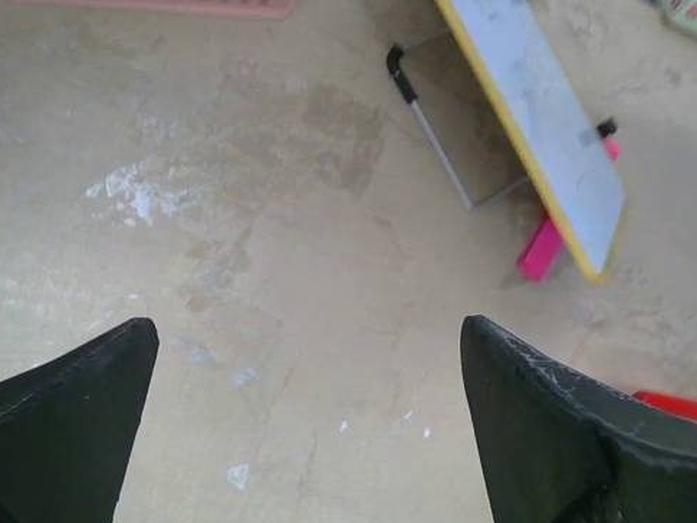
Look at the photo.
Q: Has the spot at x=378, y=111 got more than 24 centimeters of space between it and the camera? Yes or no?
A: yes
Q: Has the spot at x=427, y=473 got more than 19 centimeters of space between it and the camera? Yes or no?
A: yes
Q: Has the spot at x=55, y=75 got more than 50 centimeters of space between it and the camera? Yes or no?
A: no
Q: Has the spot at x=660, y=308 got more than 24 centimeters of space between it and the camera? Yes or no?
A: yes
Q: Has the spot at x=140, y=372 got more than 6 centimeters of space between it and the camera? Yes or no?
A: yes
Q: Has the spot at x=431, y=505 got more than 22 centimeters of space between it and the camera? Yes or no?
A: yes
